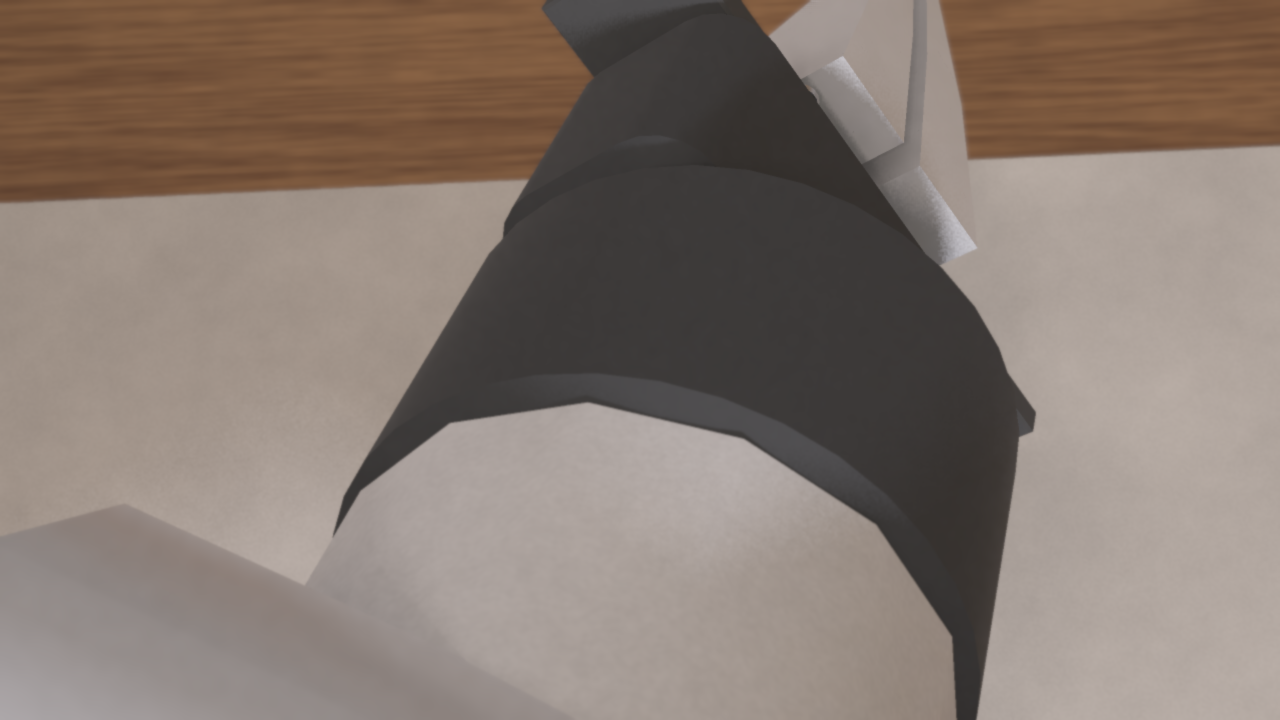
Input: Tell me the distance from the camera to the point at <873, 673>. [m] Roughly is fine.
Output: 0.17 m
Input: Distance of the point at <878, 51> relative to the point at <958, 60>, in m? Roughly is fine.
Output: 1.40 m
Input: How far apart, point to point, are the point at <658, 342> and the point at <914, 18>, in m? Roughly is fine.
Output: 0.15 m
Input: If you stretched a string from the point at <26, 73> straight to the point at <942, 42>, how long would it be, in m? Roughly is fine.
Output: 1.44 m
Input: What's the camera's distance to the point at <658, 342>, in m? Roughly is fine.
Output: 0.19 m
Input: Tell which is farther away: the point at <878, 51> or the point at <26, 73>.
Output: the point at <26, 73>
Input: Work out which of the point at <958, 60> and the point at <914, 18> is closer to the camera.
Output: the point at <914, 18>
Input: How far is the point at <942, 42> from me, looking through this camera, in m? Roughly is fine.
Output: 0.32 m
